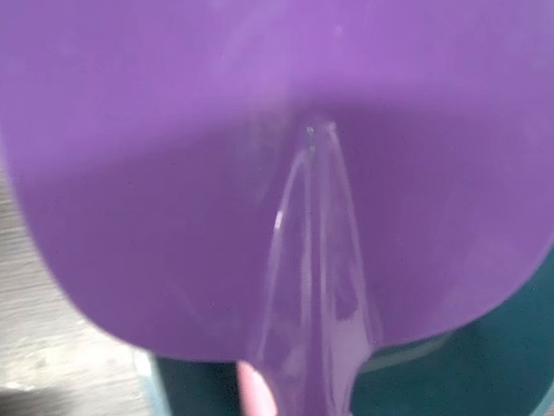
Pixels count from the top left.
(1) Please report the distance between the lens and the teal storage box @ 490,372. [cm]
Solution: 18.1 cm
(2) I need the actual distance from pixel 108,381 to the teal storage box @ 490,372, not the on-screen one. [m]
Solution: 0.184 m
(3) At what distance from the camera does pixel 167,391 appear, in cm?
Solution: 15.1 cm
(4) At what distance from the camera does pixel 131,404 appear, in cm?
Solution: 21.6 cm
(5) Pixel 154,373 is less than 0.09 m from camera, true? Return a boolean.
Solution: false
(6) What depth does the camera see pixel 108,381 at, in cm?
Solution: 21.3 cm
